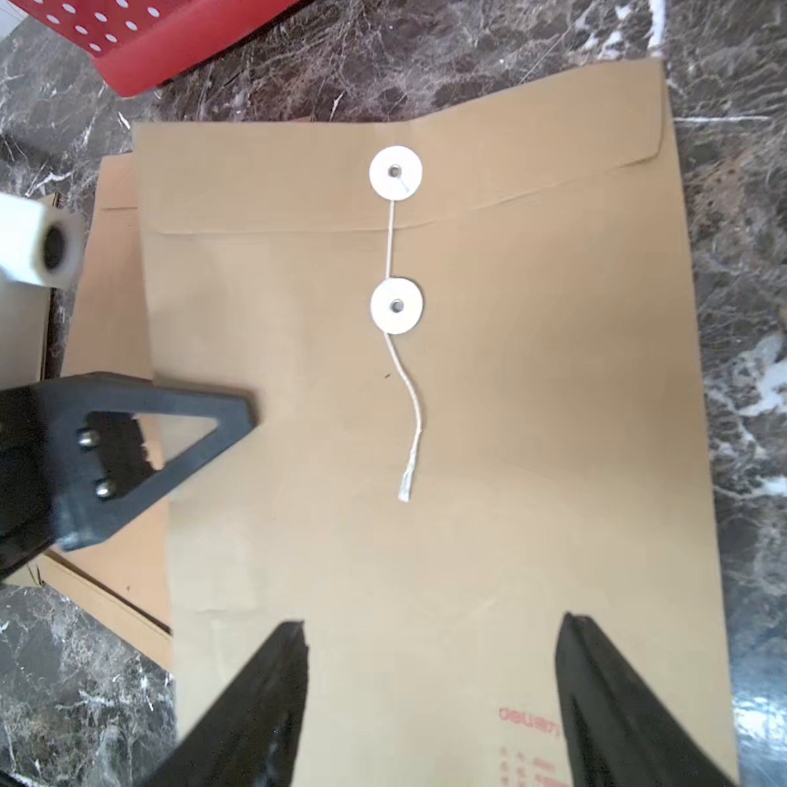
Query: Test: the white disc at (394, 165) width greater than 14 mm?
Result: Yes.
